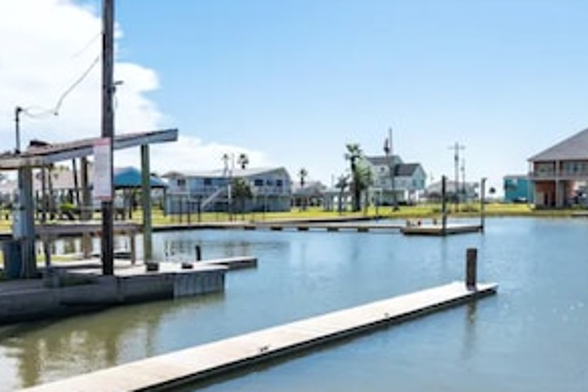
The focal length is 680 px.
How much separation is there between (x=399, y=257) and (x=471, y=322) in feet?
62.3

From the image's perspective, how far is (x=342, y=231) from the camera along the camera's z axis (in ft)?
190

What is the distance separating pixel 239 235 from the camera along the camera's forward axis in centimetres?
5530

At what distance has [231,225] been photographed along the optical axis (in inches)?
2452

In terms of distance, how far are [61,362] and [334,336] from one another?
5.37m

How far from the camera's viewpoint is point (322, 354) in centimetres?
1299

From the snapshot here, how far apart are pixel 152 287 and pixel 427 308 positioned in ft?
26.1

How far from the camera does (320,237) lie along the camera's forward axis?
5184cm

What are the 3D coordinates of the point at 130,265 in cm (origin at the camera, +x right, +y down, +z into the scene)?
(-543, 235, 2251)

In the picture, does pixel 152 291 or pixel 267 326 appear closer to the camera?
pixel 267 326

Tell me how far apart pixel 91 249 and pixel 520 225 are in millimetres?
43809

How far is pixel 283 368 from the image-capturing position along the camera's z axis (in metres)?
11.9

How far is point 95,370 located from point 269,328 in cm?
468

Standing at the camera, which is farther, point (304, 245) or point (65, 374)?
point (304, 245)

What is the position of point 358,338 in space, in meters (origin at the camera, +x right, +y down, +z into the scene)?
(1.38, 3.09, 14.51)

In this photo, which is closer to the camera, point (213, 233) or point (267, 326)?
point (267, 326)

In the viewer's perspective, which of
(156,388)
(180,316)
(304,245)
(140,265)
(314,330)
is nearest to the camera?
(156,388)

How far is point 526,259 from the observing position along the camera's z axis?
33.0m

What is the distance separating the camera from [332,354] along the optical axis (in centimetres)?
1300

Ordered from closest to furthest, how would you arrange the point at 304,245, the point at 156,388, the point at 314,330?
1. the point at 156,388
2. the point at 314,330
3. the point at 304,245

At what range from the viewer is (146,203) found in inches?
837

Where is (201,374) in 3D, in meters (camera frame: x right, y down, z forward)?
(-1.50, 2.90, 10.83)

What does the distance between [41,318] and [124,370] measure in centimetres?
688
